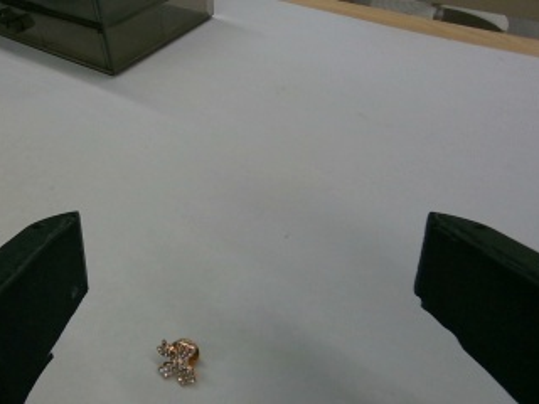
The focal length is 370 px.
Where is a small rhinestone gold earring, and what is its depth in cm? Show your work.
Position in the image: (177, 361)
Endpoints: (177, 340), (177, 381)
Apparent size = 381 - 340 = 41 px
True size ≈ 1.4 cm
Distance = focal length × true size / apparent size = 370 × 1.4 / 41 = 12.6 cm
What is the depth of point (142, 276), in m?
0.158
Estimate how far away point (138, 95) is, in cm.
25.7
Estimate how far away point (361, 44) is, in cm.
30.5
